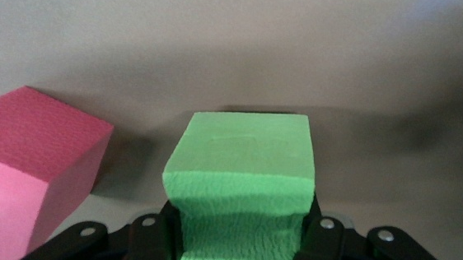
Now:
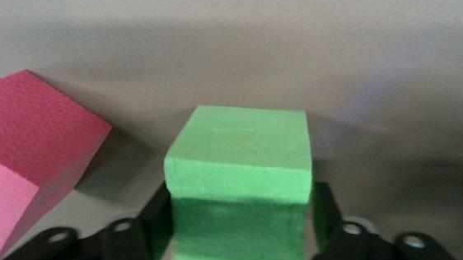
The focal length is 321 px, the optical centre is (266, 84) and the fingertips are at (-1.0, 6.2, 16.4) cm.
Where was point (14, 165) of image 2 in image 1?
[23, 166]
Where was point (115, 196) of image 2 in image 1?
[129, 194]
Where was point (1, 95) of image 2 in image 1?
[4, 109]
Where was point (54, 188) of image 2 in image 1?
[68, 185]
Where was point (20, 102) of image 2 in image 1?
[22, 113]
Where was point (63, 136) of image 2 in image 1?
[66, 138]
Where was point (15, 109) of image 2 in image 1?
[18, 120]
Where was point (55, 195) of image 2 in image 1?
[70, 195]
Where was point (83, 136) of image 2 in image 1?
[86, 137]
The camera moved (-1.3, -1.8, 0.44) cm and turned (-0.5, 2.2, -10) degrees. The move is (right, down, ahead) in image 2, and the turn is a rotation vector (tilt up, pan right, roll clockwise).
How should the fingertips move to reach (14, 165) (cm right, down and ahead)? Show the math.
In image 1: (23, 166)
Lens distortion: small
With the camera's turn undone = (23, 166) rotated by (0.5, -2.2, 10) degrees = (-7, 120)
Shift in y = 120 - 165 = -45 px
Pixels from centre = 120 - 84 = 36 px
Depth = (focal length * move down - pixels from centre * move ahead) / shift = (321 * (-1.8) - 36 * 0.44) / (-45) = (-577.8 - 15.84) / (-45) = -593.64 / (-45) = 13.2 cm
Right of the camera = (x - centre x) * depth / focal length = (14 - 266) * 13.2 / 321 = -10.4 cm
Down from the camera = (y - centre y) * depth / focal length = (165 - 84) * 13.2 / 321 = 3.3 cm
From the fingertips = (right, down, depth) - fingertips = (-10.4, 3.3, 13.2) - (-1.0, 6.2, 16.4) = (-9.4, -2.9, -3.2) cm
Would closing now pinch that exact spot? no
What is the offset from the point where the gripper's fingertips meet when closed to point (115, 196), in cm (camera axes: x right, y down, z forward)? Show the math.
In image 1: (129, 194)
Lens distortion: small
With the camera's turn undone = (129, 194) rotated by (0.5, -2.2, 10) degrees = (97, 166)
Shift in y = 166 - 196 = -30 px
Pixels from centre = 166 - 84 = 82 px
Depth = (focal length * move down - pixels from centre * move ahead) / shift = (321 * (-1.8) - 82 * 0.44) / (-30) = (-577.8 - 36.08) / (-30) = -613.88 / (-30) = 20.5 cm
Right of the camera = (x - centre x) * depth / focal length = (115 - 266) * 20.5 / 321 = -9.6 cm
Down from the camera = (y - centre y) * depth / focal length = (196 - 84) * 20.5 / 321 = 7.2 cm
From the fingertips = (right, down, depth) - fingertips = (-9.6, 7.2, 20.5) - (-1.0, 6.2, 16.4) = (-8.6, 1.0, 4.1) cm
Would closing now pinch that exact spot? no
